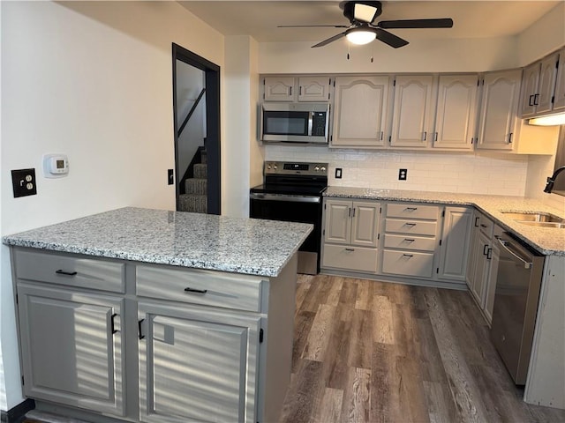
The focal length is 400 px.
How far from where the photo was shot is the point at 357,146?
4219 millimetres

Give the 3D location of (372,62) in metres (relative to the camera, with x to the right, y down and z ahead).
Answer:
(0.90, -1.51, 4.01)

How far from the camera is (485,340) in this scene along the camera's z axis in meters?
2.84

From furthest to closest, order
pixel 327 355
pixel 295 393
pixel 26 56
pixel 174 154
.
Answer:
1. pixel 174 154
2. pixel 327 355
3. pixel 295 393
4. pixel 26 56

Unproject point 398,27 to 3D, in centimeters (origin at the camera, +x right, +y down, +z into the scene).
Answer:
(84, -133, 287)

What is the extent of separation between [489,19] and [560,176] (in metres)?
1.46

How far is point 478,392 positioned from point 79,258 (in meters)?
2.21

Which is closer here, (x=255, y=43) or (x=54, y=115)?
(x=54, y=115)

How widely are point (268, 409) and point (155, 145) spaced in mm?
1971

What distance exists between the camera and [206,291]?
5.23ft

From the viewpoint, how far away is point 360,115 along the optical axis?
4.14 m

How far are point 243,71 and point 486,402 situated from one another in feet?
11.2

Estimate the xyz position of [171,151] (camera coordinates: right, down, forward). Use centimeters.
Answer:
(-86, -47, 311)

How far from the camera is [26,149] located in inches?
73.6

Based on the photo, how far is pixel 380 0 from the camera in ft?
9.43

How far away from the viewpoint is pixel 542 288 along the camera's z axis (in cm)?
207

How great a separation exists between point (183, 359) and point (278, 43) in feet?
11.5

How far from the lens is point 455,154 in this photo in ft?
13.9

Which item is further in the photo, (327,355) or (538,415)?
(327,355)

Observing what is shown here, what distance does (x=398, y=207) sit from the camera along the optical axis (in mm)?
3855

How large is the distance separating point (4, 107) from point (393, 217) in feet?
10.4

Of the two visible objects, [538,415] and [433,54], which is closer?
[538,415]

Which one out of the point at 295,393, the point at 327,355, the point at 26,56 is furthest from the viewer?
the point at 327,355
